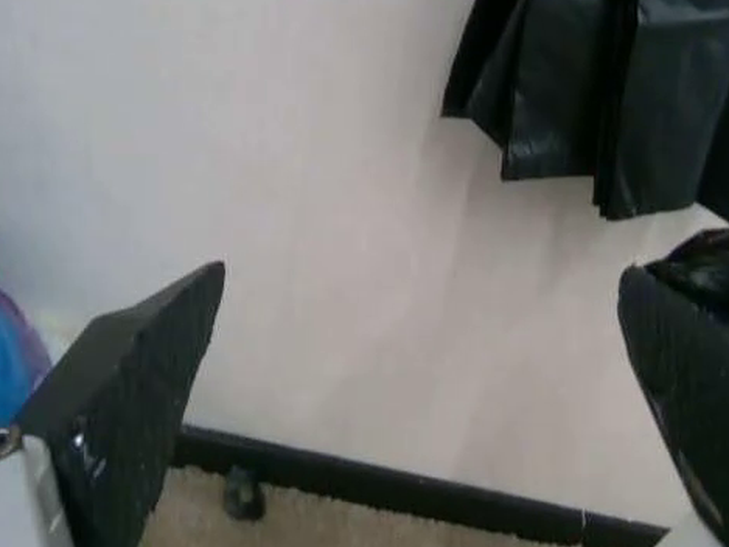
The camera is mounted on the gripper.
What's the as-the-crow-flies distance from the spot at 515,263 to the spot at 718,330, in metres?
roughly 0.429 metres

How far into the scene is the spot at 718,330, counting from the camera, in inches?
Roughly 3.6 inches.

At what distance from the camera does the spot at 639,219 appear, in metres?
Estimated at 0.493 metres.

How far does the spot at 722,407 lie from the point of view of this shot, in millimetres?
Around 88 millimetres.

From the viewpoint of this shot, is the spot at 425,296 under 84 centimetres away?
yes

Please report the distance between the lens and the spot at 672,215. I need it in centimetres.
Somewhere near 49.2 centimetres.

